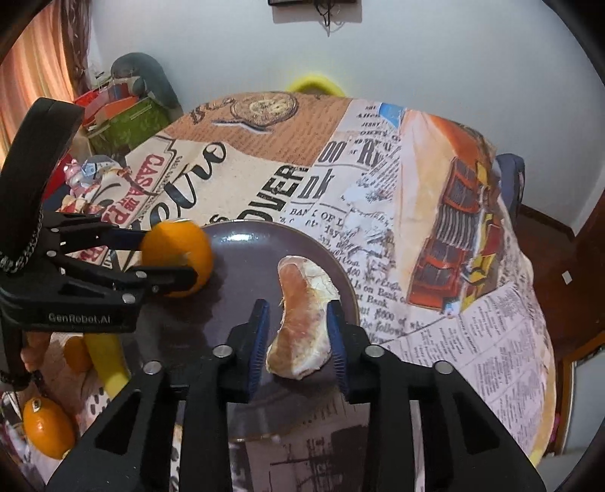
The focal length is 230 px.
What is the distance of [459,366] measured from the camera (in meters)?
0.133

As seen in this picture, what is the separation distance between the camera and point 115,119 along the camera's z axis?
86.8cm

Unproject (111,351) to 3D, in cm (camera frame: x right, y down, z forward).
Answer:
(-15.2, 8.3, 13.4)

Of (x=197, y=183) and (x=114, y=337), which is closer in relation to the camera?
(x=114, y=337)

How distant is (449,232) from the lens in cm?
21.3

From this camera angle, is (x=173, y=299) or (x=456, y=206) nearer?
(x=173, y=299)

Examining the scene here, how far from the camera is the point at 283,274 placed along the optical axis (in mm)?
196

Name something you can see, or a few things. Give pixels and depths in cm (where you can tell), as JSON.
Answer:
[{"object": "dark purple plate", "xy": [246, 257], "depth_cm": 21.0}, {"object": "wrapped pomelo wedge", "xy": [303, 326], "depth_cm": 15.6}, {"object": "banana", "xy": [108, 363]}]

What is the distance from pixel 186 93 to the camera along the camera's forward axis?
1098mm

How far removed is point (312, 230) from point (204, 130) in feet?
0.975

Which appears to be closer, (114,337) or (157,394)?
(157,394)

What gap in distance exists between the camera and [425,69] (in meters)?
0.696

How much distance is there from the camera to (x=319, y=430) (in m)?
0.125

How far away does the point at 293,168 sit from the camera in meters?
0.307

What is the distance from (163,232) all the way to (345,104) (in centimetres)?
41.1

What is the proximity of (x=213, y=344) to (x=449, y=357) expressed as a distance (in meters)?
0.186

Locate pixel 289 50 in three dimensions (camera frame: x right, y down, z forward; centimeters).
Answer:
(-2.8, -96.7, 81.9)
